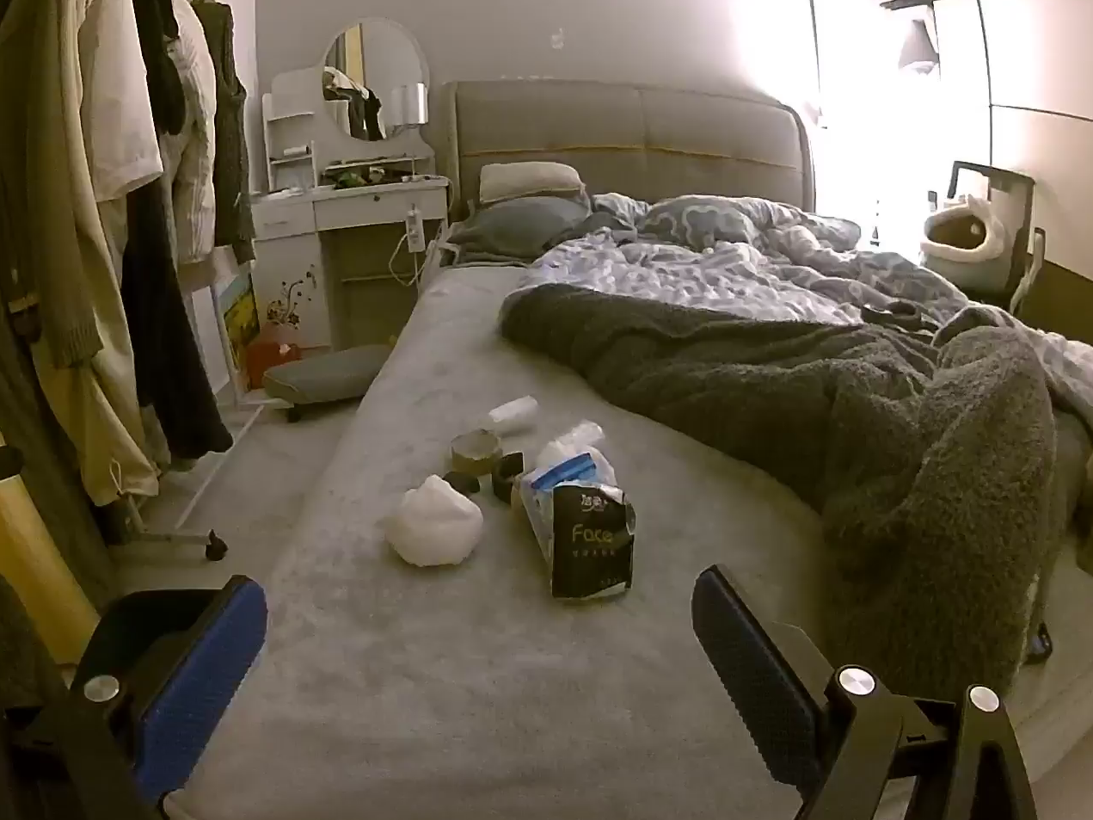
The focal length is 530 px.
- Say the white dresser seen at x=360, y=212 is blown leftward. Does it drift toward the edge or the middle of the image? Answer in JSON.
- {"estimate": "the edge"}
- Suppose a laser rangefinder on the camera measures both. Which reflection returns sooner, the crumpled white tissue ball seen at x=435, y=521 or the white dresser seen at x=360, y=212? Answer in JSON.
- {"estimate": "the crumpled white tissue ball"}
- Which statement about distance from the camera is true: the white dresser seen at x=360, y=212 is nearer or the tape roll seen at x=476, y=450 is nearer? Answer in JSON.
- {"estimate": "the tape roll is nearer"}
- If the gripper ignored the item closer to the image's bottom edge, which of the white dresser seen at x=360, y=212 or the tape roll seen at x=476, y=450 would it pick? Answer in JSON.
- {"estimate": "the white dresser"}
